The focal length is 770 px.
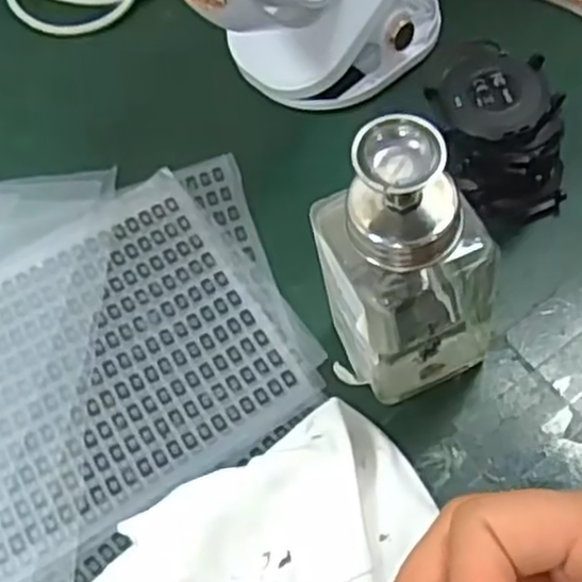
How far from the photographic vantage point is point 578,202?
0.358 m

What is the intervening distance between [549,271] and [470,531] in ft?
0.619

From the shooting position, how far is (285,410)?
31.8cm

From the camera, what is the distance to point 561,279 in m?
0.337

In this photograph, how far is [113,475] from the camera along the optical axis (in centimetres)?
31.7

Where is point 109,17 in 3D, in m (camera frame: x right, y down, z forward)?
(-0.093, -0.145, 0.464)

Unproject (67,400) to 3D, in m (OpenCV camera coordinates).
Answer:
(-0.089, 0.047, 0.339)

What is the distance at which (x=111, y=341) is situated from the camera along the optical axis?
351 mm

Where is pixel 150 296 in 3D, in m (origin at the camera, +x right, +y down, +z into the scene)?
(-0.059, 0.004, 0.361)

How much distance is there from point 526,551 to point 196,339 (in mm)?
198

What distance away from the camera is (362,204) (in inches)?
10.14

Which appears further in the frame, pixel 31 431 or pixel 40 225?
pixel 40 225

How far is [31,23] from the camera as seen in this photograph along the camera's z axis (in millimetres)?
470

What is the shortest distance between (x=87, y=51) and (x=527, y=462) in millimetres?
323

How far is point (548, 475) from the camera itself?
11.37 inches

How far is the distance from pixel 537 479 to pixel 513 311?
0.257 feet

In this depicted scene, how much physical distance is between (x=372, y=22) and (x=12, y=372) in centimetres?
23.1

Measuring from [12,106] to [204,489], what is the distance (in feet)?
0.853

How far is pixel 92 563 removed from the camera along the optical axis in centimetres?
30.4
